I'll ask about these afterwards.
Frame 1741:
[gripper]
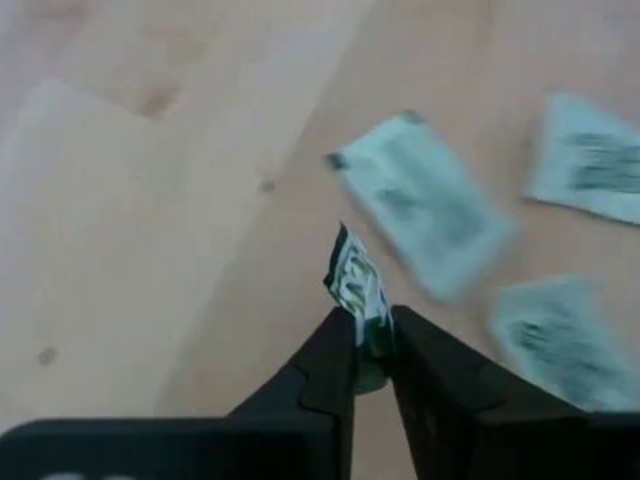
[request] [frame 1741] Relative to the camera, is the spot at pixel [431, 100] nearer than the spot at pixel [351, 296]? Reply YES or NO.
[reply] NO.
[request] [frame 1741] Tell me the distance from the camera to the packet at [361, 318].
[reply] 9.9 cm.
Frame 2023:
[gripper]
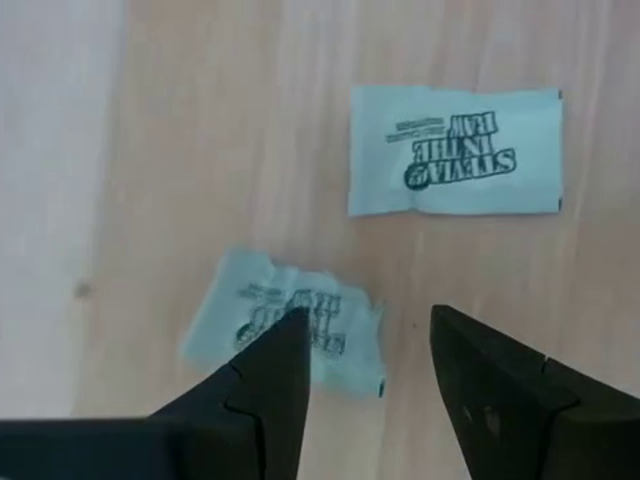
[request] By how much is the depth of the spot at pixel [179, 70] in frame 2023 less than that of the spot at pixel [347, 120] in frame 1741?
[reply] 2.5 cm.
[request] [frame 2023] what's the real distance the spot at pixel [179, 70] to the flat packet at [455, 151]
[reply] 8.4 cm.
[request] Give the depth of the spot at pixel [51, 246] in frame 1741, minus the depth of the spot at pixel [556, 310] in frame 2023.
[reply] 2.0 cm.
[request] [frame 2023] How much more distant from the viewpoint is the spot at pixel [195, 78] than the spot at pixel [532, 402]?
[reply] 6.7 cm.
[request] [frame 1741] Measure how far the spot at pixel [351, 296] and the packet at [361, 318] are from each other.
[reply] 0.9 cm.
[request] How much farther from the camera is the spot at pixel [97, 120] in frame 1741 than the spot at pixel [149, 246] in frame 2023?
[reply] 2.5 cm.
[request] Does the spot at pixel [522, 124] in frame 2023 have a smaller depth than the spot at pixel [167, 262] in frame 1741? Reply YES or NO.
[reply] YES.
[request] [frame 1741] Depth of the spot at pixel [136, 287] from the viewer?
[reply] 14.0 cm.
